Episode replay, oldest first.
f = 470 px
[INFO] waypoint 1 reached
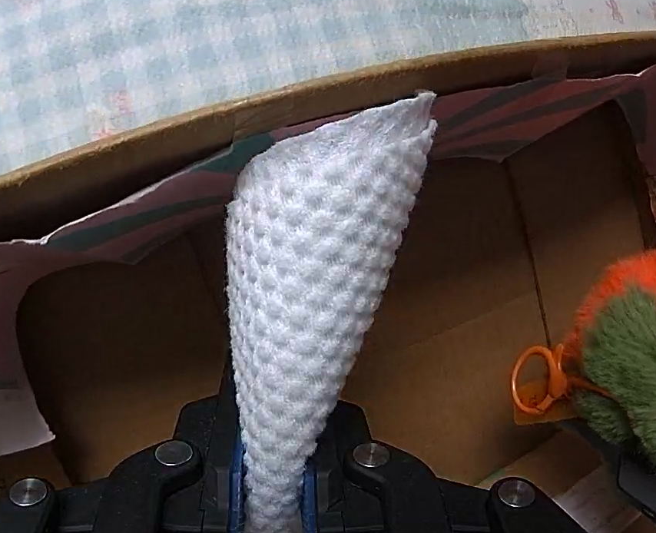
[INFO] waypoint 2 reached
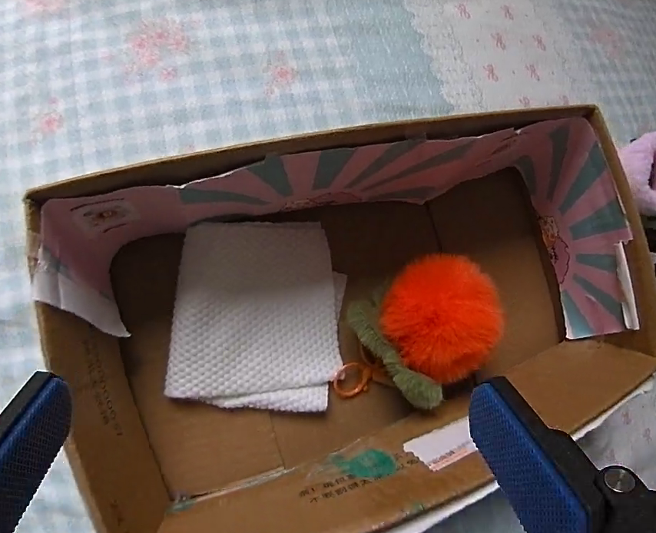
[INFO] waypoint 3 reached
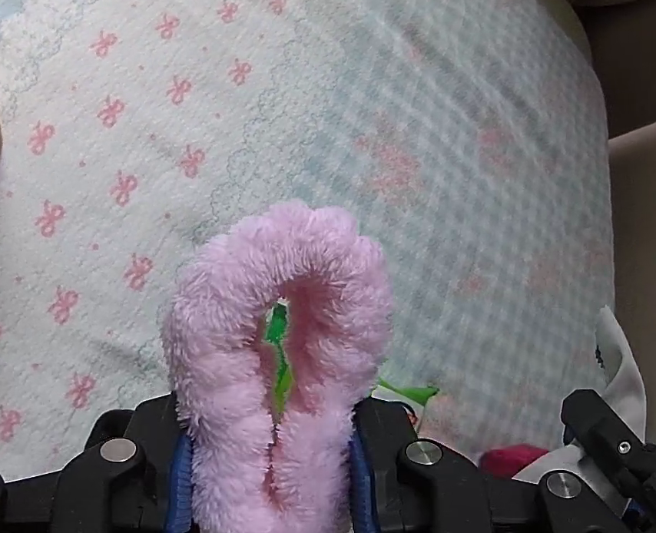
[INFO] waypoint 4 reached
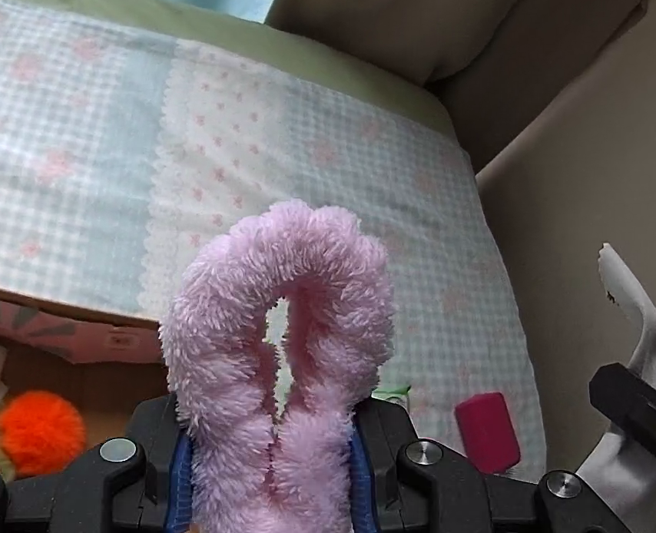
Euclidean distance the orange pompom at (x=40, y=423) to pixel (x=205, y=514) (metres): 0.299
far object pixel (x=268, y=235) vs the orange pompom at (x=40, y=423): orange pompom at (x=40, y=423)
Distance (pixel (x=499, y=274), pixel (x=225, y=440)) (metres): 0.688
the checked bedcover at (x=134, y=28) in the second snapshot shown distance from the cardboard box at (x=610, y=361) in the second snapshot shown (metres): 0.392
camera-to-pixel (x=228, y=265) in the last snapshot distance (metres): 0.084
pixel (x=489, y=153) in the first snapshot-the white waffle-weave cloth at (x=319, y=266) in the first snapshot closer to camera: white waffle-weave cloth at (x=319, y=266) in the first snapshot
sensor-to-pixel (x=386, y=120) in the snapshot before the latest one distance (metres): 0.291
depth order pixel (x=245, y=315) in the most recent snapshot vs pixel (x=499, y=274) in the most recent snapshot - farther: pixel (x=499, y=274) in the most recent snapshot
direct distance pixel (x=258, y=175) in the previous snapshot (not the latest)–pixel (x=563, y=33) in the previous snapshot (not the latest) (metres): 0.463
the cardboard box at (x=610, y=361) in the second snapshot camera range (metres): 0.258
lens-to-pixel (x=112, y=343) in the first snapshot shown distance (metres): 0.155
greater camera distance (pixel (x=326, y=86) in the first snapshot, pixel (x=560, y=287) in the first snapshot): pixel (x=560, y=287) in the first snapshot
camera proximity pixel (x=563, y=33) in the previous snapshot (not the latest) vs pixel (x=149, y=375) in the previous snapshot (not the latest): pixel (x=149, y=375) in the previous snapshot (not the latest)
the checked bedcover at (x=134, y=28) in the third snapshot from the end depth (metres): 0.286
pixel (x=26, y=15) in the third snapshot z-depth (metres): 0.181
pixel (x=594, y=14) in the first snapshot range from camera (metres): 0.207
